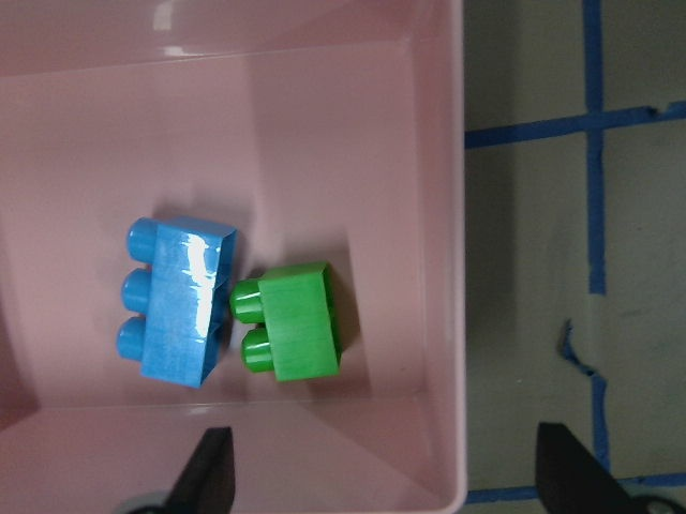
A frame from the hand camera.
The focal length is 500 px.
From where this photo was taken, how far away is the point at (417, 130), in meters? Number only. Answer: 0.287
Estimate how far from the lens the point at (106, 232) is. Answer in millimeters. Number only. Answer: 315
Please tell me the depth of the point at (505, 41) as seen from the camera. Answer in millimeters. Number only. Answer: 295
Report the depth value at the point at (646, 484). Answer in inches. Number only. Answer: 13.4
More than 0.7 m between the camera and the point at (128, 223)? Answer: no
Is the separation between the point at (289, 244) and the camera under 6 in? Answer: no
